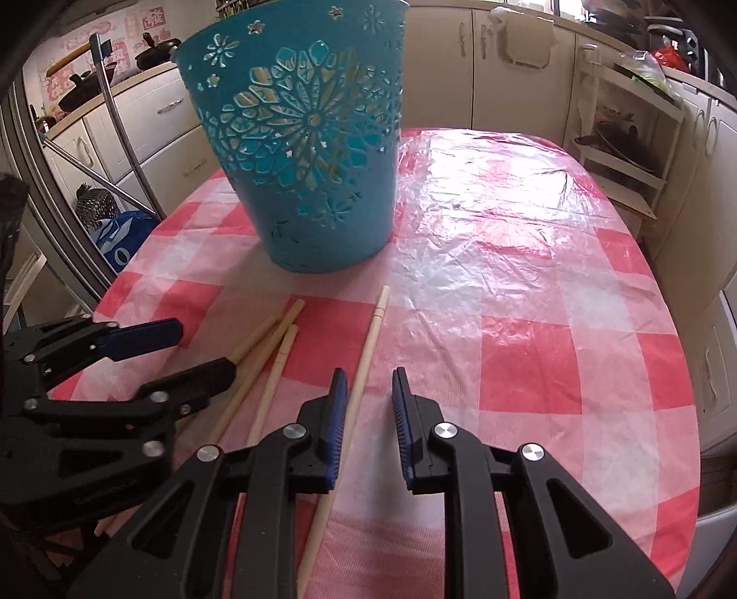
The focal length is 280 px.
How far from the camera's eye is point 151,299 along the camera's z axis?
0.185 meters

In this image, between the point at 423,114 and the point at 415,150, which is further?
the point at 423,114

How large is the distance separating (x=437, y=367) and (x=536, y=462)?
0.249 ft

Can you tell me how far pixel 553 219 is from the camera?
0.645 ft

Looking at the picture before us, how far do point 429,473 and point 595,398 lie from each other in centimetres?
10.9

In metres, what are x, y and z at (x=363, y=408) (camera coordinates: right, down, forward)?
(-0.003, 0.046, 0.125)

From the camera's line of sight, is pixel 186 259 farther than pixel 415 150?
No

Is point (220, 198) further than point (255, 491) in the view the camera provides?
Yes

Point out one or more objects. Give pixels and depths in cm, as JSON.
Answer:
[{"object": "table", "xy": [576, 360], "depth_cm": 12.2}, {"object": "teal bin", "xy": [313, 152], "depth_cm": 11.5}]

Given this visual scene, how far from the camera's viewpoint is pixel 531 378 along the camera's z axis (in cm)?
12.2

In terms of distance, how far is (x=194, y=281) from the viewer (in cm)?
19.2

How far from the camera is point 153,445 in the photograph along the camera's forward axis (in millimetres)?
62

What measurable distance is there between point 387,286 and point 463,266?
0.168 feet

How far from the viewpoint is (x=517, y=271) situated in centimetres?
16.6

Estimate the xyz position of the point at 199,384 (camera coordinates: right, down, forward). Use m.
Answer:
(-0.076, 0.034, 0.107)

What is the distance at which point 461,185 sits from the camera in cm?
23.6

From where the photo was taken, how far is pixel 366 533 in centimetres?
8.8

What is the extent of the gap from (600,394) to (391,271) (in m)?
0.146
